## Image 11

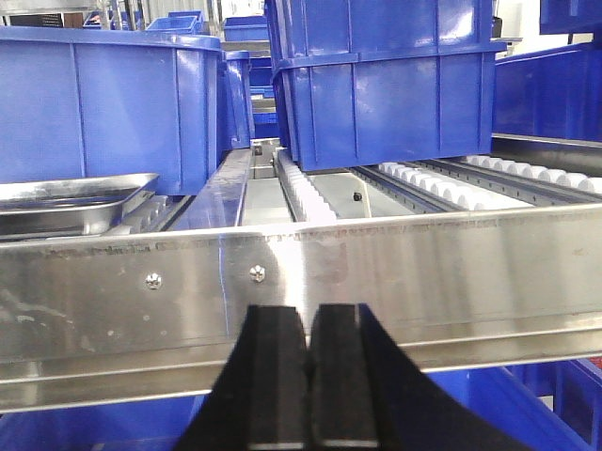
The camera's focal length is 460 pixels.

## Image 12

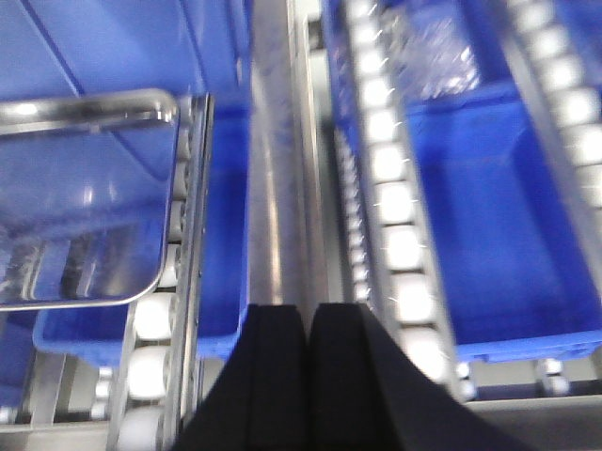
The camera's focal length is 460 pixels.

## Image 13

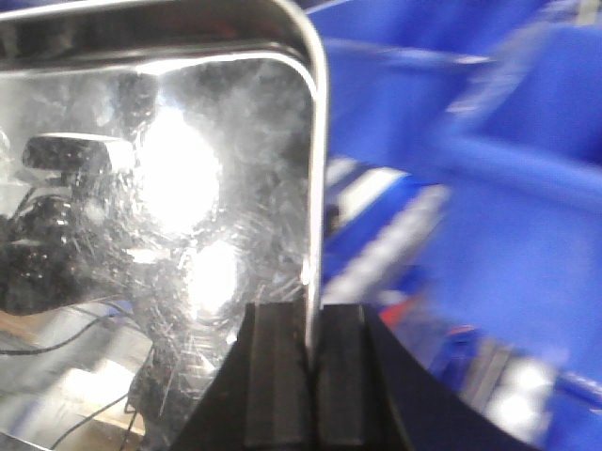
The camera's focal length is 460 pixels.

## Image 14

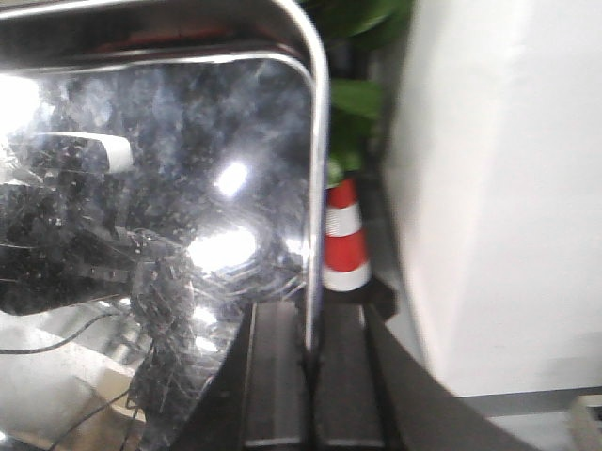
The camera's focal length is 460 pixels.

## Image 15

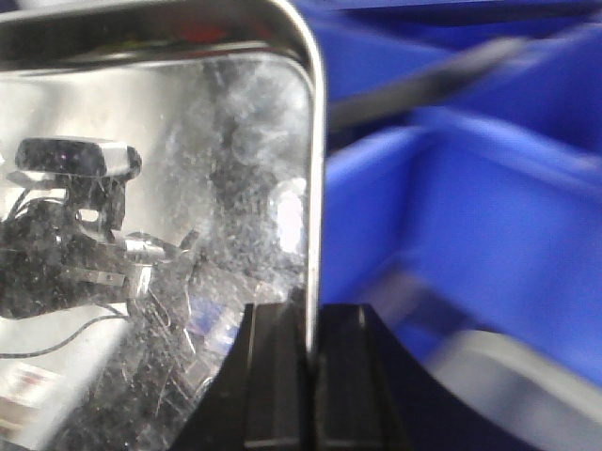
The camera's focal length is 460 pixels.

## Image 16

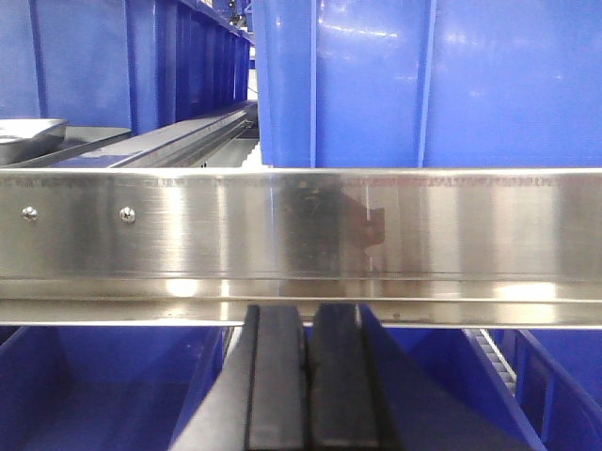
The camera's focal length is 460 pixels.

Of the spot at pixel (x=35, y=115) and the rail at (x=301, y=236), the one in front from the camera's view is the rail at (x=301, y=236).
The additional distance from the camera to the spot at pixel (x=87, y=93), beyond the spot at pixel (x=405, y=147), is 23.7 cm.
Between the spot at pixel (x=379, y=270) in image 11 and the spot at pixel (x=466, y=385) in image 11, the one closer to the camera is the spot at pixel (x=379, y=270) in image 11.
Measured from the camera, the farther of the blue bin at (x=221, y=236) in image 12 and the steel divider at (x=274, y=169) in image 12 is the blue bin.
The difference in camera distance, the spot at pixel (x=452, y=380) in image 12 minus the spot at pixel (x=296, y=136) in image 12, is -6.9 cm.
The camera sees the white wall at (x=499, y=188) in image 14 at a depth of 71.5 cm.
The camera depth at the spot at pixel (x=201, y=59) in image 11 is 51.0 cm.
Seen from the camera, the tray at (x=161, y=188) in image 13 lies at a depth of 16.5 cm.
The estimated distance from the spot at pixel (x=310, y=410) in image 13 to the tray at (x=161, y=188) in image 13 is 10.2 cm.
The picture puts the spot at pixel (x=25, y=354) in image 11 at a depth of 26.2 cm.
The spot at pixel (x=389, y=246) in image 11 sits 27.0 cm from the camera.
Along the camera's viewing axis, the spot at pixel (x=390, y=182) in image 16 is 26.0 cm out.
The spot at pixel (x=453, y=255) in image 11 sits 27.3 cm from the camera.
